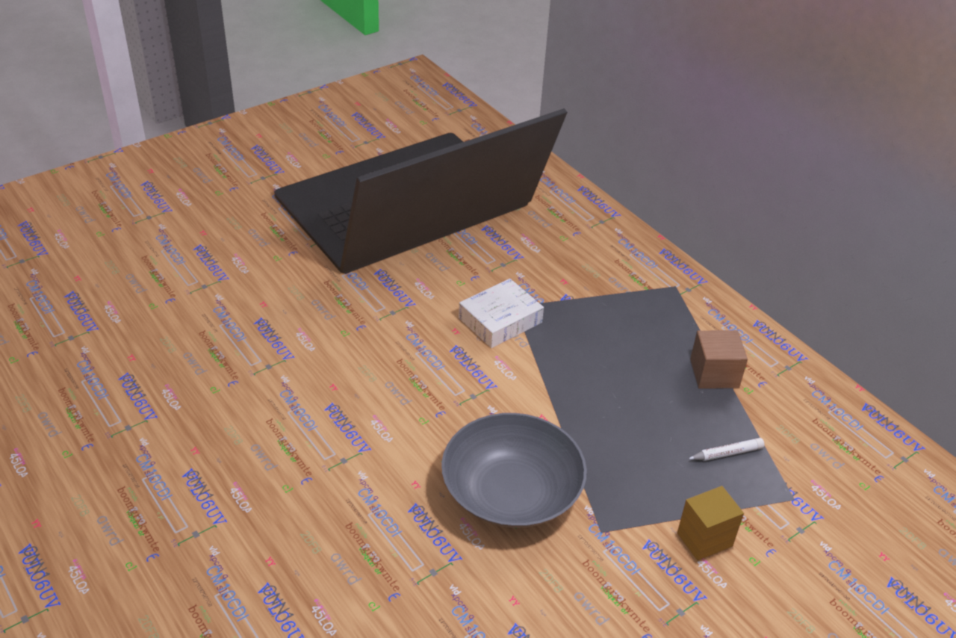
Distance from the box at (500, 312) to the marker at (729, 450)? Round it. 0.3 m.
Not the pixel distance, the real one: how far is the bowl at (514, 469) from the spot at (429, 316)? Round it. 0.3 m.
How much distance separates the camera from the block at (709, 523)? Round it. 1.1 m.
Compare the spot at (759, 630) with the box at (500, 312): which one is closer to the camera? The spot at (759, 630).
